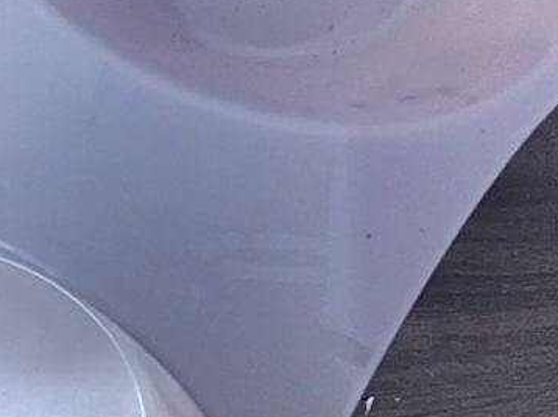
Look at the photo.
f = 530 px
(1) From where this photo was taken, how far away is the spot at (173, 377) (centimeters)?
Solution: Roughly 6.9 centimeters from the viewpoint.
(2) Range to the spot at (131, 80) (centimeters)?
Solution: Maybe 6.1 centimeters.
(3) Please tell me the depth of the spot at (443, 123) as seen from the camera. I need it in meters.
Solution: It's roughly 0.075 meters from the lens.
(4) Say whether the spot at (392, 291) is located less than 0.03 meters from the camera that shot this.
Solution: Nope
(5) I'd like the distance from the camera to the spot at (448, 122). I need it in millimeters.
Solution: The depth is 76 millimeters.
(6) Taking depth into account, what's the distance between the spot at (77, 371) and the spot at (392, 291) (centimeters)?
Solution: I'd say 7.4 centimeters.
